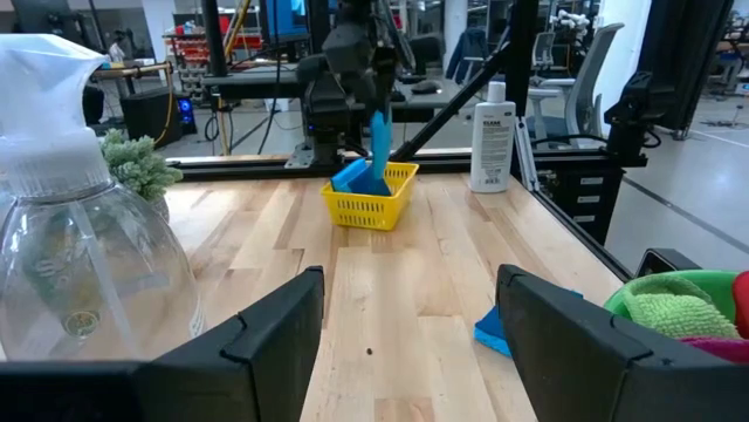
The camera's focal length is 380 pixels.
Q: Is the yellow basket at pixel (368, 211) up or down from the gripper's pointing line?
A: down
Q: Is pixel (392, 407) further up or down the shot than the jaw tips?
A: down
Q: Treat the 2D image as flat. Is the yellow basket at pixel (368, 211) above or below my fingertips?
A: above
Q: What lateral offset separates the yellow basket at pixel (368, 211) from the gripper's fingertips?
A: 1.0 inches left
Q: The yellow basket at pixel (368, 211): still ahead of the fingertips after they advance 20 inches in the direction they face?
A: nope
